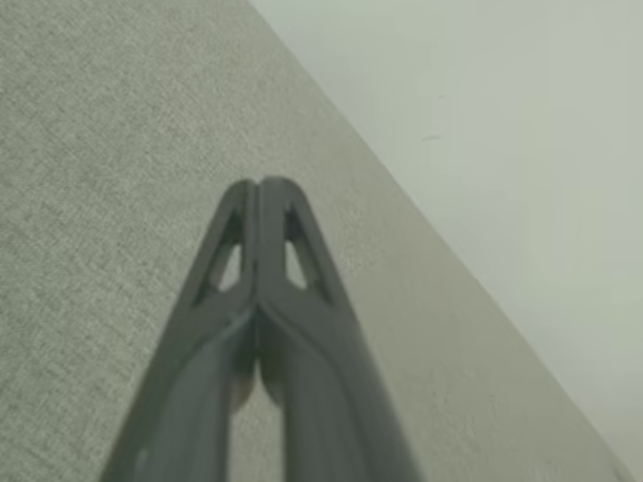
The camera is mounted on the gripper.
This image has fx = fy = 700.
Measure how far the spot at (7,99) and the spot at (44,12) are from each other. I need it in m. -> Roughly 0.056m.
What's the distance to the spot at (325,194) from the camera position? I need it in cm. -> Roughly 38.7cm.
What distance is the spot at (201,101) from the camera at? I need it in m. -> Roughly 0.319m.
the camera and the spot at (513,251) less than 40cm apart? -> Nope.
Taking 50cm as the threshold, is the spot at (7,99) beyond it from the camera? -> Nope.
